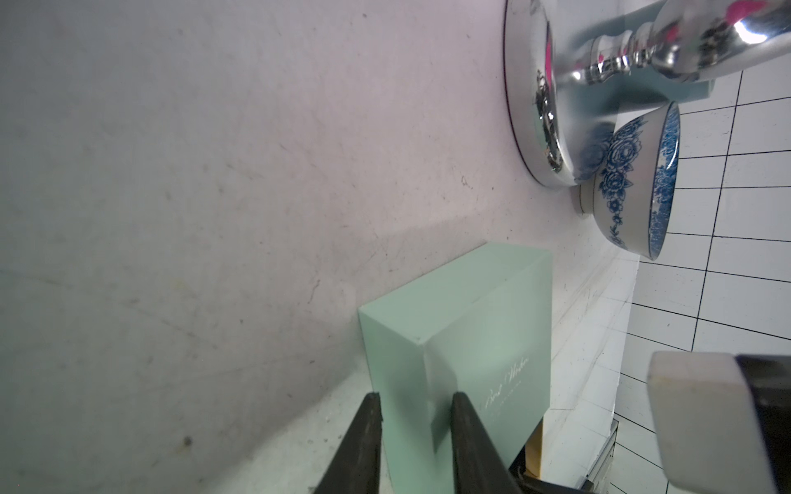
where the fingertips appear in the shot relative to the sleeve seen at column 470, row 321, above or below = below
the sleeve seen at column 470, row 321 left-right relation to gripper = right
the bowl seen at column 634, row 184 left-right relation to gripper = right
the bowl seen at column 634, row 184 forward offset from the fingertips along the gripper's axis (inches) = 5.4
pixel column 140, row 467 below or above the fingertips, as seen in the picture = below
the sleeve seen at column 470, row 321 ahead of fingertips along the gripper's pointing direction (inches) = 0.4
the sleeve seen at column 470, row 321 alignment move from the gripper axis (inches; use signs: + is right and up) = (0.9, 0.9)
